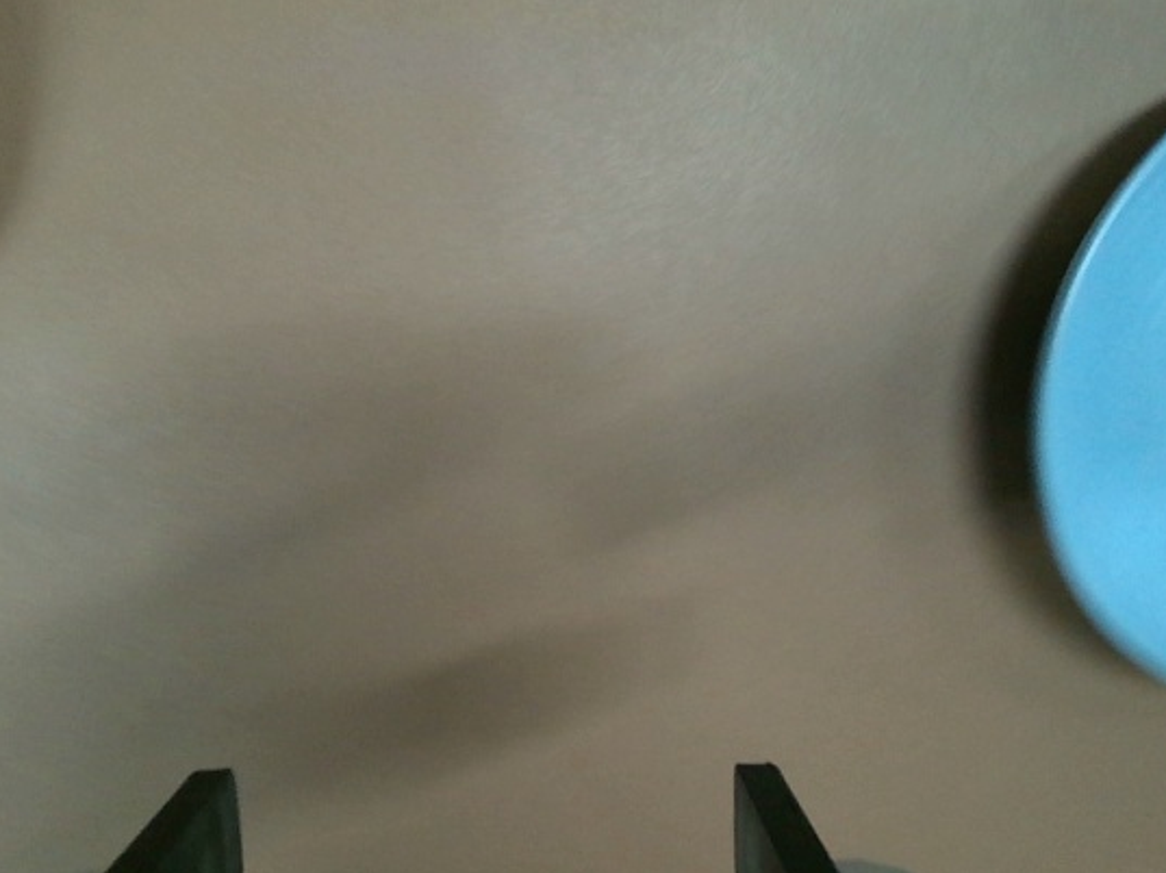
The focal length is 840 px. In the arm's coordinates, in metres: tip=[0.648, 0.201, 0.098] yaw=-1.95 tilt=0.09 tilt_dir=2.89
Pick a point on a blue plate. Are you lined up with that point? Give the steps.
Blue plate: at (1134, 398)
Spot straight below the gripper: (501, 597)
Error right in the picture ≈ 0.191 m
Error up in the picture ≈ 0.060 m
Picture right, in the arm's axes = (cos(yaw), sin(yaw)) = (cos(-1.95), sin(-1.95)) = (-0.370, -0.929)
Picture up, in the arm's axes = (-sin(yaw), cos(yaw)) = (0.929, -0.370)
Move = error right × picture right + error up × picture up = 0.191 × (-0.370, -0.929) + 0.060 × (0.929, -0.370) = (-0.015, -0.200) m
New position = tip + move = (0.648, 0.201) + (-0.015, -0.200) = (0.633, 0.001) m
Length of the move = √((-0.015)² + (-0.200)²) = 0.201 m
Lined up (within 0.02 m)? 0.201 ≥ 0.02, so no
